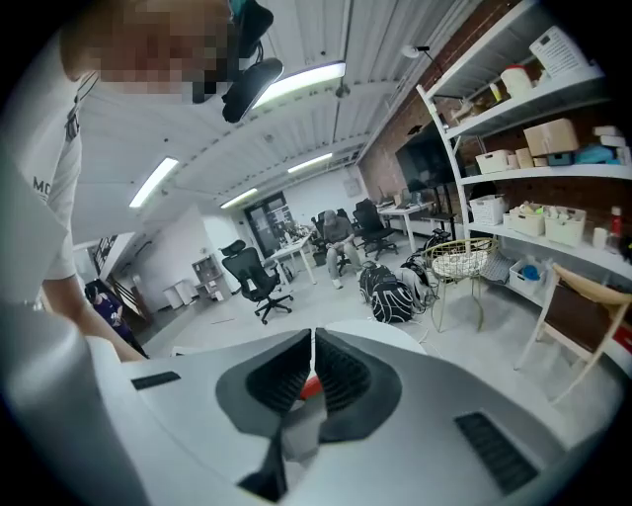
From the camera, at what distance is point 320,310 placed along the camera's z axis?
174.7 centimetres

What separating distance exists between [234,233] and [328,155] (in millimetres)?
3376

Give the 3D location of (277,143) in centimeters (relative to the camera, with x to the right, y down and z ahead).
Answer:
(-75.8, -217.6, 251.4)

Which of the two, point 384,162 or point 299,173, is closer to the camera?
point 384,162

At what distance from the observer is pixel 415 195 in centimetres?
203.7

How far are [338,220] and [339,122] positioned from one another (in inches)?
84.96

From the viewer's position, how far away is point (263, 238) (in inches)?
180.47

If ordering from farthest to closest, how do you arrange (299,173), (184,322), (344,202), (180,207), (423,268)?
(344,202), (299,173), (180,207), (184,322), (423,268)

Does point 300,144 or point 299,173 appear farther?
point 299,173

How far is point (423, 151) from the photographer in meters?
1.33

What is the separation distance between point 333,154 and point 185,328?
5604 millimetres

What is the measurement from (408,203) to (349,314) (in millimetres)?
2048

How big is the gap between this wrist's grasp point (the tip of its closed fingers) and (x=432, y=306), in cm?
148.6

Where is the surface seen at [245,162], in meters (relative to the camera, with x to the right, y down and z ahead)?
(-1.482, -1.904, 2.662)

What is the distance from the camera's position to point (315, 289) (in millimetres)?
2342

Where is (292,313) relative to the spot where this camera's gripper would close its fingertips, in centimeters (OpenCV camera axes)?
(-30.4, 74.9, 177.9)

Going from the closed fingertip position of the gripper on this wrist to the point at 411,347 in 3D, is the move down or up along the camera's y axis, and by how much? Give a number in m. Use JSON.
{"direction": "down", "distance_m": 0.205}

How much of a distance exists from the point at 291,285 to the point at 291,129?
2.91 m

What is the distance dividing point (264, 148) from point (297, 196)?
2.12 metres

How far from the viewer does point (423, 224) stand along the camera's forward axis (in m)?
2.45

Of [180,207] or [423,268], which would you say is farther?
[180,207]

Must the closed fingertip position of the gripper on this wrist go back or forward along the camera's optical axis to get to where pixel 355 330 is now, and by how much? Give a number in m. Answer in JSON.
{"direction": "forward", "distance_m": 0.369}

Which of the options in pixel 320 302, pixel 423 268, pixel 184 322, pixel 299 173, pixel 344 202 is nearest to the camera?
pixel 423 268

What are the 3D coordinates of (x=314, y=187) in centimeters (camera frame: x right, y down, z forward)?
(-5.5, -213.3, 455.4)

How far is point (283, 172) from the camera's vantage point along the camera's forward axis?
3.66 m

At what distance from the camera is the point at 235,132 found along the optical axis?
171.7cm

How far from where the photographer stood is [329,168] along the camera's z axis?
4.36m
